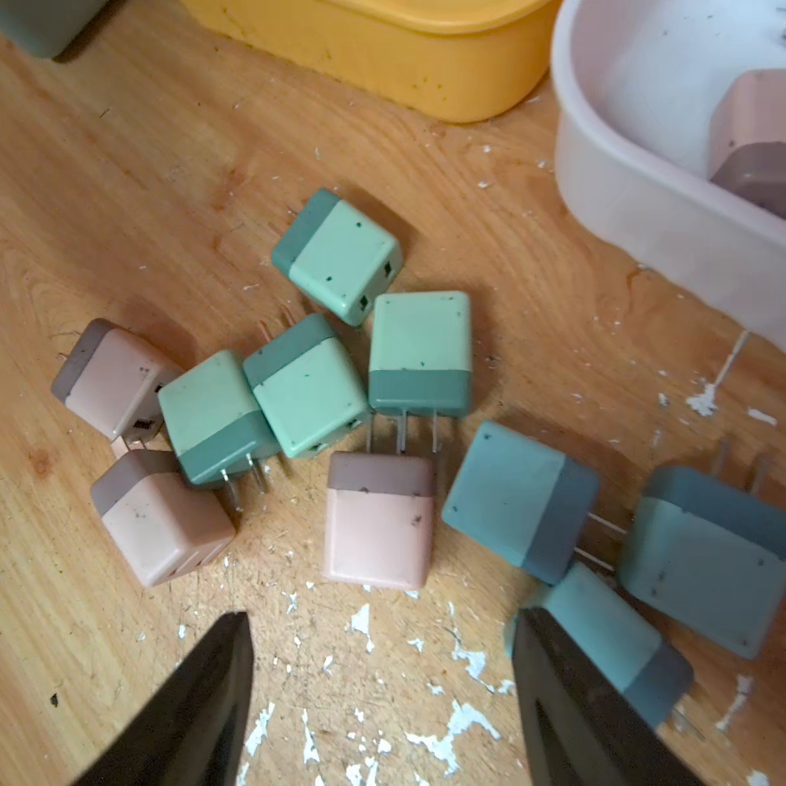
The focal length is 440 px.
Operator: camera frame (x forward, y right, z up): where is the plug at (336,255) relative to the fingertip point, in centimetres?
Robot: (9.5, -2.0, 10.2)
